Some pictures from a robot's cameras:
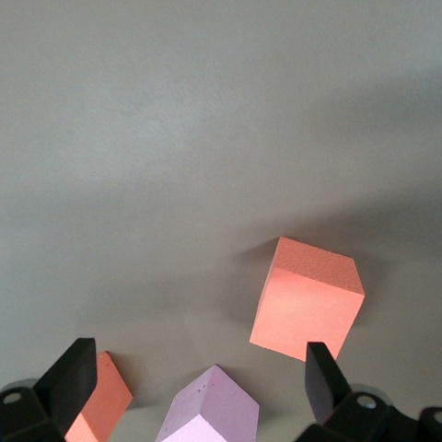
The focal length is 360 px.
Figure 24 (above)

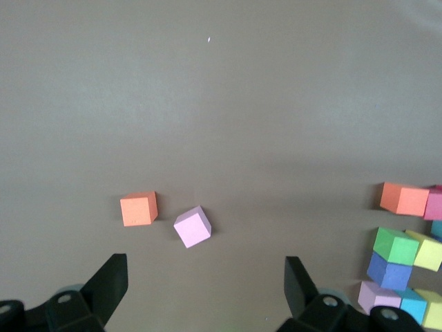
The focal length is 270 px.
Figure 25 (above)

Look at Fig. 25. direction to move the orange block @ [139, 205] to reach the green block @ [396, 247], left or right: right
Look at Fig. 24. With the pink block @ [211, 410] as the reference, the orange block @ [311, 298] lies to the right in the picture.
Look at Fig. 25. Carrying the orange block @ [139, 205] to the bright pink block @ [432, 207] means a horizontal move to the right in the frame.
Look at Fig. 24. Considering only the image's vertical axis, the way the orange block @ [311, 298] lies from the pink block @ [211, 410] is up.
